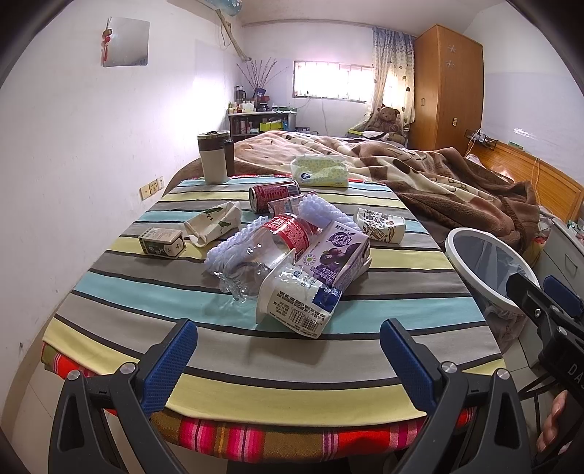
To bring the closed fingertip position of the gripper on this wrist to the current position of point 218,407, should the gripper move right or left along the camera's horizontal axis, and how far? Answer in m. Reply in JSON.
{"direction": "left", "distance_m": 0.055}

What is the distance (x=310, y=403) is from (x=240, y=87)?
2989mm

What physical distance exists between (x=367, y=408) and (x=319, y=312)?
3.56 inches

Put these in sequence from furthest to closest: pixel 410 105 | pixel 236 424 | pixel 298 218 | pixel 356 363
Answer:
1. pixel 410 105
2. pixel 298 218
3. pixel 356 363
4. pixel 236 424

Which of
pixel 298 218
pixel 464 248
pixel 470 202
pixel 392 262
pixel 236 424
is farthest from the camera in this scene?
pixel 470 202

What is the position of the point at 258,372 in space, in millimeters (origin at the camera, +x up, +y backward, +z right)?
(-97, -168, -26)

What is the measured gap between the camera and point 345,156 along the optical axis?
1014 millimetres

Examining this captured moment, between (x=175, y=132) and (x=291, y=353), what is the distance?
184.7 centimetres

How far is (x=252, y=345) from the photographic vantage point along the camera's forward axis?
190mm

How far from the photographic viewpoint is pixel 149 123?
1.10 meters

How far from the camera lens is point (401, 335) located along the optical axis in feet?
0.28

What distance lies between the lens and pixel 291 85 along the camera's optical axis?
219.5 centimetres

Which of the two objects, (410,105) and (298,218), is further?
(410,105)

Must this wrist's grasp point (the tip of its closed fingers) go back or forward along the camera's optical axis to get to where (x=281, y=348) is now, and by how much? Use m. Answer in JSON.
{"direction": "forward", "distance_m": 0.058}

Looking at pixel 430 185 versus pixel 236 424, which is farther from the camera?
pixel 430 185

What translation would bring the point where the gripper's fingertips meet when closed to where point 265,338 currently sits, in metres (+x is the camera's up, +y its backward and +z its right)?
(-0.042, -0.066, -0.022)

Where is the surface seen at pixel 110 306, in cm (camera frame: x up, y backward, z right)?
(-6.4, -20.9, -22.5)

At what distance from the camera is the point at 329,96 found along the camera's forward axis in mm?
2227

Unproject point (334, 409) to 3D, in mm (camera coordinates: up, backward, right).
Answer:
(-117, -140, 34)

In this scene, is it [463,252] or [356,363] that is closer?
[356,363]

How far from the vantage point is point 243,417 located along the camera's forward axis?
0.439 ft

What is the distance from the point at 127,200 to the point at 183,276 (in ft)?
4.16

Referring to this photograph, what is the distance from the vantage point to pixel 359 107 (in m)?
2.23

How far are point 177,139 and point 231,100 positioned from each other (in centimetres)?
114.4

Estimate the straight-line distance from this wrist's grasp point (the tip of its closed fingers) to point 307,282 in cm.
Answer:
6.1

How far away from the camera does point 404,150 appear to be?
95.2cm

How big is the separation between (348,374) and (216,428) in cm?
11.6
